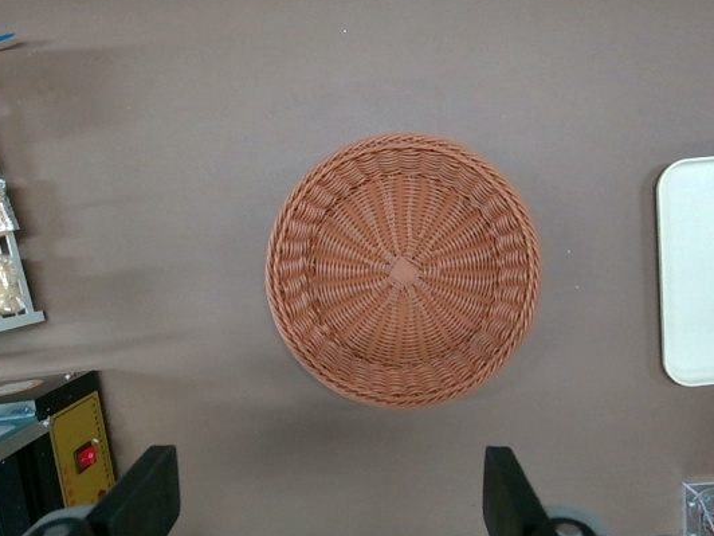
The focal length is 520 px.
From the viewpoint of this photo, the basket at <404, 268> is 23in away.
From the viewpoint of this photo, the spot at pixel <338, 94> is 24in away.
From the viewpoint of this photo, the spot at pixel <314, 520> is 25in away.
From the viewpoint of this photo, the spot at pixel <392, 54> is 23in away.
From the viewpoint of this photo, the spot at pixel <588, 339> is 24in away.
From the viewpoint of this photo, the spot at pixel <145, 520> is 5in away.
